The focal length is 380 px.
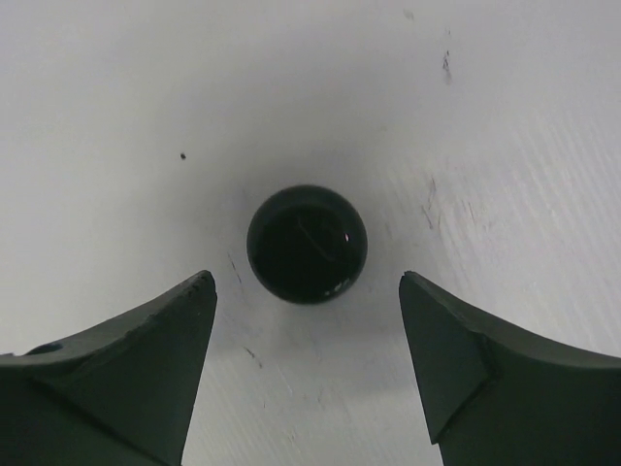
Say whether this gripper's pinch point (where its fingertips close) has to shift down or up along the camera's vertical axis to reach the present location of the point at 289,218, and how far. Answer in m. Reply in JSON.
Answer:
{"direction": "up", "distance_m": 0.024}

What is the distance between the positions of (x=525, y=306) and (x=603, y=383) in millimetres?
126

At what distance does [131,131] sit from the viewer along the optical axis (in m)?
0.173

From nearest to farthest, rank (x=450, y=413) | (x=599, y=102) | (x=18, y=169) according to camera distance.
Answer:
(x=450, y=413) < (x=599, y=102) < (x=18, y=169)

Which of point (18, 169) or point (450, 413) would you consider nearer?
point (450, 413)

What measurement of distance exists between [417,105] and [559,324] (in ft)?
0.365

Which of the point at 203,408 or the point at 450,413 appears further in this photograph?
the point at 203,408

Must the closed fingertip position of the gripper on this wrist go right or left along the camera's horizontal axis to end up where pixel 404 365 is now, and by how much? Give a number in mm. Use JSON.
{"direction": "right", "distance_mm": 43}

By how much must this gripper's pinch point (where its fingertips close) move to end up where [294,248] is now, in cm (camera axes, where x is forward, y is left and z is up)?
(0.3, 0.6, 1.3)

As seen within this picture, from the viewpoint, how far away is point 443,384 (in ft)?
0.343

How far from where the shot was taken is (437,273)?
0.538ft

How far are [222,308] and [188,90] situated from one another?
0.100m

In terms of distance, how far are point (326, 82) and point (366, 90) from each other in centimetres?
1.7

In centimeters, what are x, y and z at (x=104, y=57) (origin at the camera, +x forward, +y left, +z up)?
(17.1, 9.5, 8.1)

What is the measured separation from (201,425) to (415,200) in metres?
0.150

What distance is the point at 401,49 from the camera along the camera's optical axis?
0.155 metres

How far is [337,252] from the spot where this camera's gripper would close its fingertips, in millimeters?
16

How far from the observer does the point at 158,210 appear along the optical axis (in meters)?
0.176

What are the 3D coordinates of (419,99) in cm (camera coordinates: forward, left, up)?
(15.7, -4.5, 5.7)

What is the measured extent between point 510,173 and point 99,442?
0.163 metres

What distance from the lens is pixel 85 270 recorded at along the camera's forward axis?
0.184m

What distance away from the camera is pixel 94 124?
17.5 centimetres

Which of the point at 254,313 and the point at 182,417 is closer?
the point at 182,417

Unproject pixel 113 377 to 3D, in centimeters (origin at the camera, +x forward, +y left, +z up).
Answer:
(7.3, 3.9, -2.8)

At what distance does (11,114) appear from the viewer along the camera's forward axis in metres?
0.179

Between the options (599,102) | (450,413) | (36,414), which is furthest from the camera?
(599,102)

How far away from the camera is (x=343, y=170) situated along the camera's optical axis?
164mm
